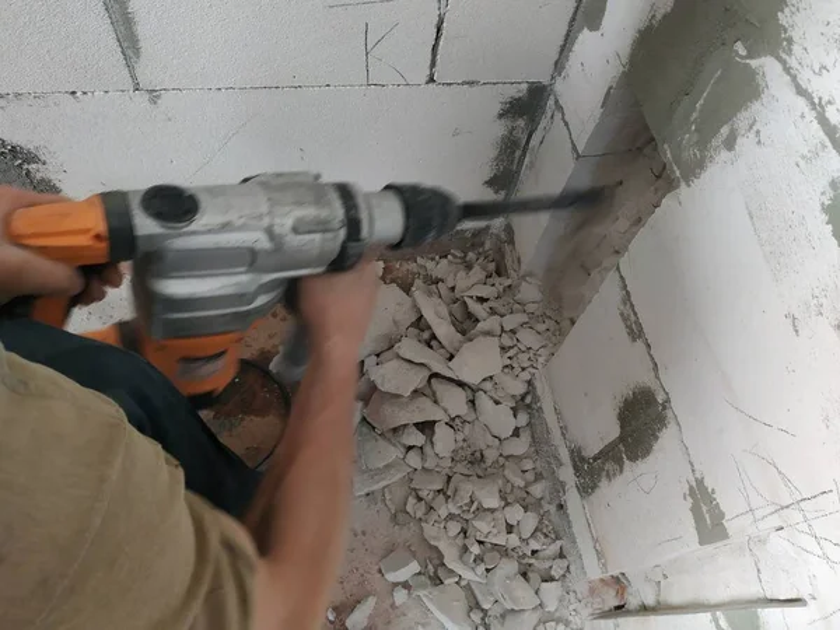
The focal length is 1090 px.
What's the depth of the concrete chunk at <402, 410> in this frame (feet)? Roughly is fine. -> 5 feet
